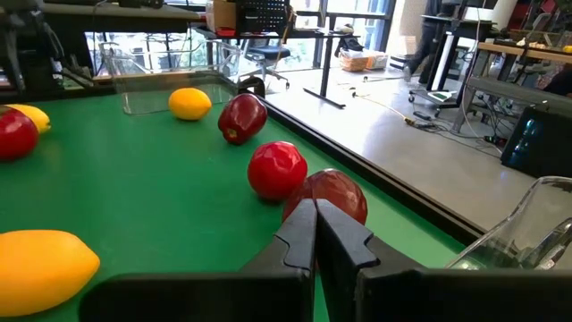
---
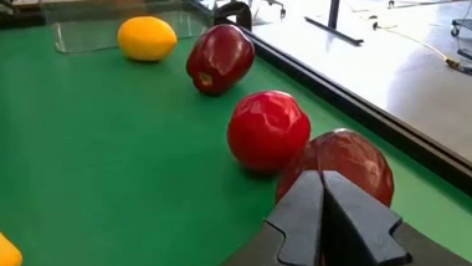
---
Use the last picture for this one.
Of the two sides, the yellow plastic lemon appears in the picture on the left.
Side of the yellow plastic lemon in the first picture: left.
